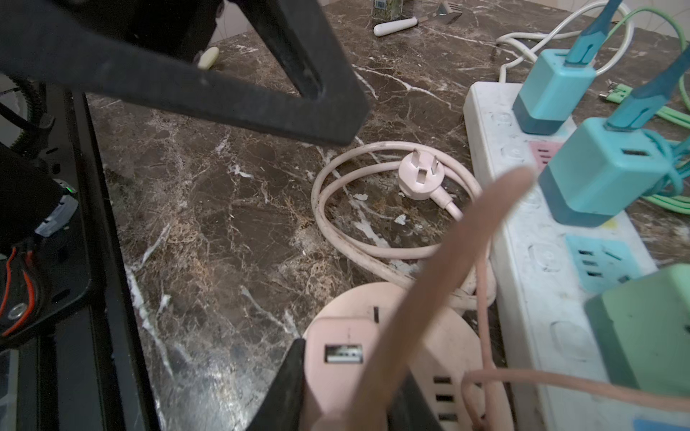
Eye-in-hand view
Tell me the distance from the viewpoint to point (354, 198).
(a) 21 cm (b) 12 cm
a
Tell me the distance from the viewpoint to point (209, 334).
(a) 11 cm (b) 15 cm (c) 7 cm
b
Tell me the distance from the viewpoint to point (205, 277).
(a) 35 cm (b) 18 cm
b
Tell me the distance from the viewpoint to point (507, 73).
(a) 16 cm (b) 31 cm (c) 62 cm (d) 8 cm
b
Tell me the distance from the viewpoint to point (208, 303).
(a) 17 cm (b) 8 cm
a
Tell me the distance from the viewpoint to point (381, 166).
(a) 7 cm (b) 12 cm (c) 22 cm (d) 39 cm
c
Let me know the depth of point (291, 196).
(a) 65 cm (b) 21 cm (c) 45 cm (d) 31 cm
b
